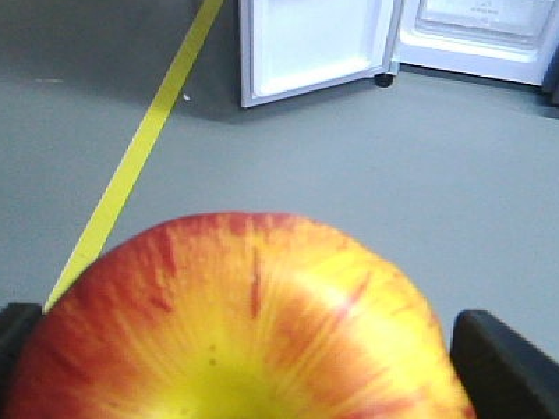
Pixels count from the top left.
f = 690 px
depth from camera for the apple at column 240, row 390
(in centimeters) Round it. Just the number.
9
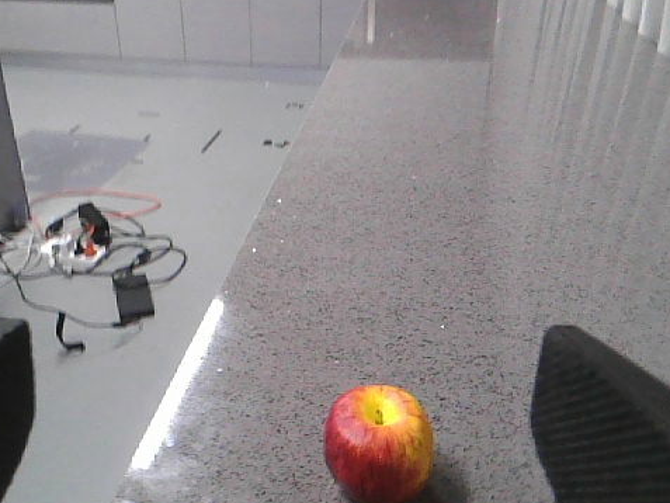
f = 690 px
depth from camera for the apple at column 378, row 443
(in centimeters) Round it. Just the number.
44
